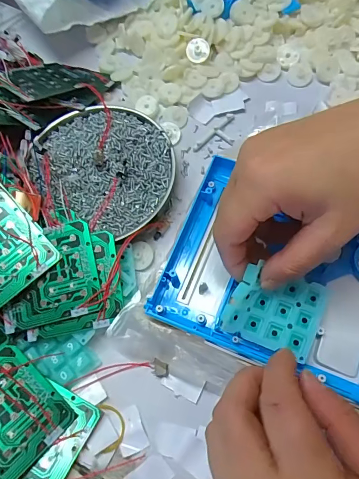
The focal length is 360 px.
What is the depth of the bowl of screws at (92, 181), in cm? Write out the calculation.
Endpoints: (28, 169), (175, 169)
Real span: about 12.8 cm
Apparent span = 175 - 28 = 147 px
Distance = focal length * real span / apparent span = 360 * 12.8 / 147 = 31.3 cm
